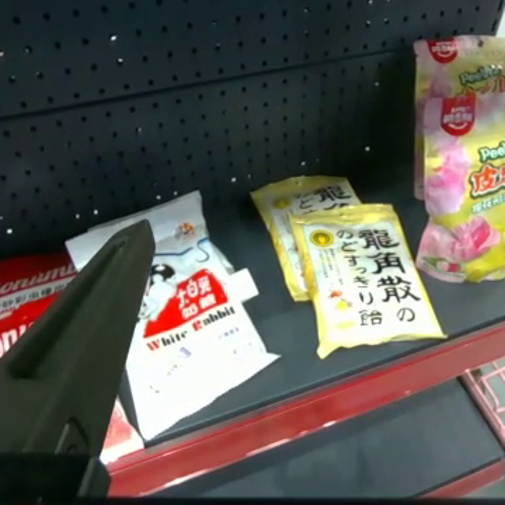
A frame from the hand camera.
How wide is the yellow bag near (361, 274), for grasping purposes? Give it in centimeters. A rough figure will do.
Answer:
12 cm
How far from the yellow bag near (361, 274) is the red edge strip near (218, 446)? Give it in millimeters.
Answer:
221 mm
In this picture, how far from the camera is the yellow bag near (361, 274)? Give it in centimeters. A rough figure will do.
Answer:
49 cm
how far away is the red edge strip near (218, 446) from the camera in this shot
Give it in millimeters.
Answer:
416 mm
